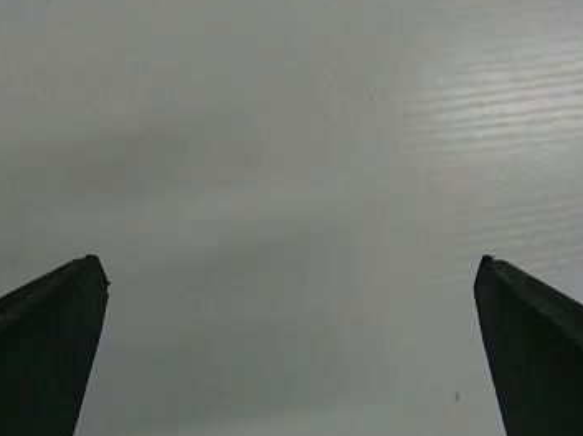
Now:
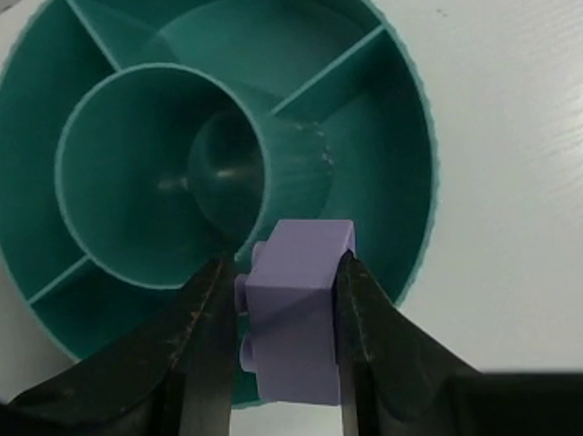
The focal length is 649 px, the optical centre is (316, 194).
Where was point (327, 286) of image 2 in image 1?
moved
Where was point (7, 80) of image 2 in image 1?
out of view
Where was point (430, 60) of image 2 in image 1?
out of view
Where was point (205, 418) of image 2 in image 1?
on the gripper
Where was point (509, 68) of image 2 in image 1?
out of view
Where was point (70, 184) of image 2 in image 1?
out of view
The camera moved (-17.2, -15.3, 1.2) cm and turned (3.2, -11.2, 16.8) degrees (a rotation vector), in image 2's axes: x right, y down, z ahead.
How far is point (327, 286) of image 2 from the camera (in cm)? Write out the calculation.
Match in image 1: it moved, so can't triangulate
Depth ≈ 13.5 cm
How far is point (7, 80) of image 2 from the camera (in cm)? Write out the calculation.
Match in image 1: out of view, so can't triangulate
Depth ≈ 21.1 cm
